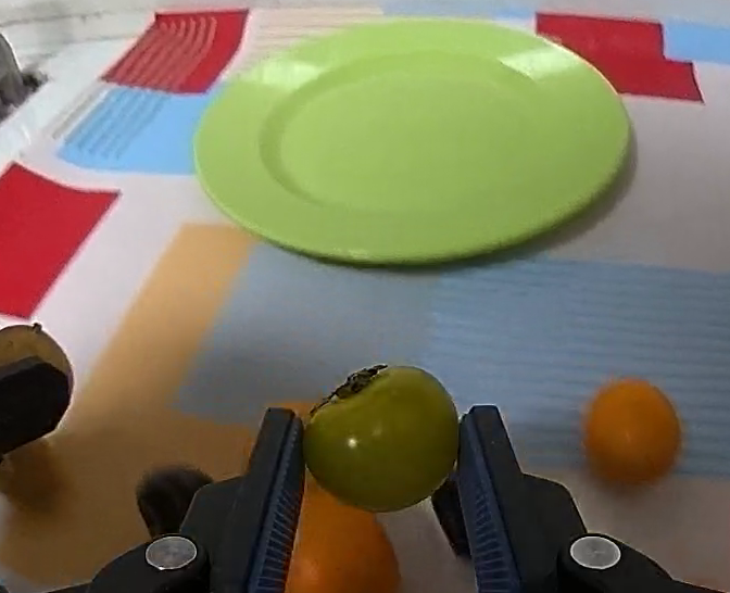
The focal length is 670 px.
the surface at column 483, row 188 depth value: 29.8 cm
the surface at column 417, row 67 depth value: 37.9 cm
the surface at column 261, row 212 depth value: 28.7 cm
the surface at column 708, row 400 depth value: 21.3 cm
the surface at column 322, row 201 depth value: 30.1 cm
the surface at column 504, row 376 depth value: 23.3 cm
